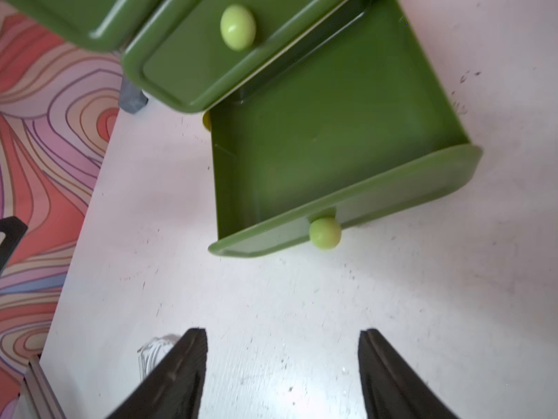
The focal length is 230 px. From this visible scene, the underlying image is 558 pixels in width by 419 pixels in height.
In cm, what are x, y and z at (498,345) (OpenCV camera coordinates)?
(13.3, 7.6, 13.7)

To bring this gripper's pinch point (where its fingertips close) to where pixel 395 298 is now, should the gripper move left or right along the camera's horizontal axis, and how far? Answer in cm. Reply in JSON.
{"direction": "right", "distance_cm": 8.4}

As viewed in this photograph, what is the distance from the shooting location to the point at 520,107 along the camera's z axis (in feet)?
0.51

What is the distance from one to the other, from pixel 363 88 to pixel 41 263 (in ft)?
2.42

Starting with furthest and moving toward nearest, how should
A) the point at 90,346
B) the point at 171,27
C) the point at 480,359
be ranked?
the point at 90,346 → the point at 171,27 → the point at 480,359

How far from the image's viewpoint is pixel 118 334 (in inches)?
14.76

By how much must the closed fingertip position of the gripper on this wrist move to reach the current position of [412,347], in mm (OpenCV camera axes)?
(90, 40, 66)

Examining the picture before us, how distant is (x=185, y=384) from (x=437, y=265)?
0.17 metres

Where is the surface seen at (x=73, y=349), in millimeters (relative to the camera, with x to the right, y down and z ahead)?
(-382, 243, 450)

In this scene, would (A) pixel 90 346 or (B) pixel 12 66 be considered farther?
(B) pixel 12 66

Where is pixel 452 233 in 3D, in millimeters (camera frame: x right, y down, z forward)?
(124, 16, 163)

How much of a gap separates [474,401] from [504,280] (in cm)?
7.1

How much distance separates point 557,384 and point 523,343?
0.02 meters

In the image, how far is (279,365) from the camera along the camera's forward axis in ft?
0.70

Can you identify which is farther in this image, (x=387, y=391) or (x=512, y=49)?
(x=512, y=49)

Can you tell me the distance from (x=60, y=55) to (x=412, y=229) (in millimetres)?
790

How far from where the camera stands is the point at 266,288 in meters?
0.24

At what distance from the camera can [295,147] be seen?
0.788ft

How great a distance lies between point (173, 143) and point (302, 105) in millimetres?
275

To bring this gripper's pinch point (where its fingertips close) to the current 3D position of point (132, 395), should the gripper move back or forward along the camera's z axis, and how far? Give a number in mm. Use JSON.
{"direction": "back", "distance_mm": 30}

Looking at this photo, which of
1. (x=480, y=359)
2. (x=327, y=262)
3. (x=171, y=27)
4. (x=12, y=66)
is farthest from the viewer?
(x=12, y=66)

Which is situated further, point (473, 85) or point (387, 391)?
point (473, 85)

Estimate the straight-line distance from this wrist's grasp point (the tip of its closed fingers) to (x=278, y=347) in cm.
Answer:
14.1

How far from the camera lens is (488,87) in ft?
0.56

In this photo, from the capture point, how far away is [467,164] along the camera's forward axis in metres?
0.12

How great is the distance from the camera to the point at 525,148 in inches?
5.90

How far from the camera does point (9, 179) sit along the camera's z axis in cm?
50.3
